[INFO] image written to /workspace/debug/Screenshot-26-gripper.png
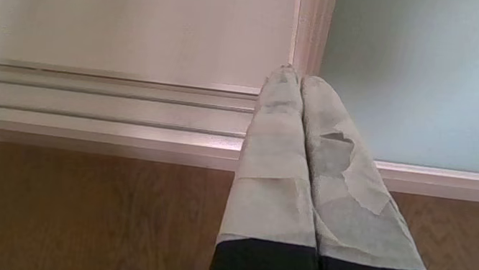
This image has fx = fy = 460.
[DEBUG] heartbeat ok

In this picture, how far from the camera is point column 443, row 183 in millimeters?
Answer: 664 millimeters
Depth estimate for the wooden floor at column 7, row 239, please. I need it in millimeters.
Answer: 692 millimeters
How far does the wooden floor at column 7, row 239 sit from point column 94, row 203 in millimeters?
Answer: 132 millimeters
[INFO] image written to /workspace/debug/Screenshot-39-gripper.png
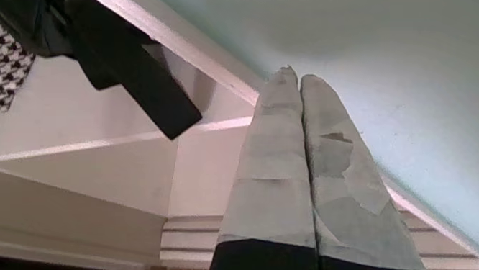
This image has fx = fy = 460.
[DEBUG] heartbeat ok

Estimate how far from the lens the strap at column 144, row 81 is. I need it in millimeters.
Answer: 421 millimeters
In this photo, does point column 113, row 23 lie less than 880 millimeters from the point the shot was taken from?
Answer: yes
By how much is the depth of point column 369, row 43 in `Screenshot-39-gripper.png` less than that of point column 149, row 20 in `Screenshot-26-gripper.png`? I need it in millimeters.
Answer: 609 millimeters
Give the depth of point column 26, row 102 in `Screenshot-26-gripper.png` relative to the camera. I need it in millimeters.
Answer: 700 millimeters
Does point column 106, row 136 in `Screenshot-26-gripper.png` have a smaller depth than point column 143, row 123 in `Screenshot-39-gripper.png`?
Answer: no
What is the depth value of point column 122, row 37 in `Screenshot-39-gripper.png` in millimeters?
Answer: 414 millimeters
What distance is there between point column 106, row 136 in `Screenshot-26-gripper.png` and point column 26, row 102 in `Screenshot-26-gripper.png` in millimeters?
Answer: 133 millimeters
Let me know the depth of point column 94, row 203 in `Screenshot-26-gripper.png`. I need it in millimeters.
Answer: 709 millimeters
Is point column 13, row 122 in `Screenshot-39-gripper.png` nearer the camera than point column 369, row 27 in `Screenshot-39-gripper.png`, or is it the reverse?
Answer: point column 369, row 27 in `Screenshot-39-gripper.png`
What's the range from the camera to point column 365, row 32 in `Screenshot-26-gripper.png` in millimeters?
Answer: 365 millimeters
